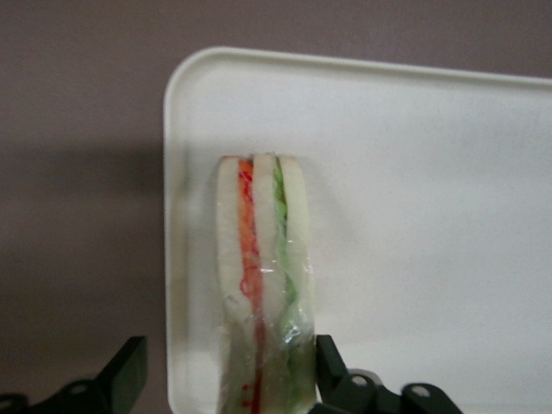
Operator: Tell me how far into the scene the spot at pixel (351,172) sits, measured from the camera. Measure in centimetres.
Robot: 21.6
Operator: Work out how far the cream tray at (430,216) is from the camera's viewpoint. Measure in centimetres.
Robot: 22.7
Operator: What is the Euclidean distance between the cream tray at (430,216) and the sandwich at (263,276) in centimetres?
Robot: 13.9
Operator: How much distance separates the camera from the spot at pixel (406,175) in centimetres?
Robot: 21.9
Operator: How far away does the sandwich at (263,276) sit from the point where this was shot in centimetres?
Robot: 14.6
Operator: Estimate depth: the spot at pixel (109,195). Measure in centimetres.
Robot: 21.1
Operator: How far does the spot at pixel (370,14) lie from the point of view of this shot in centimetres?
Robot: 19.4
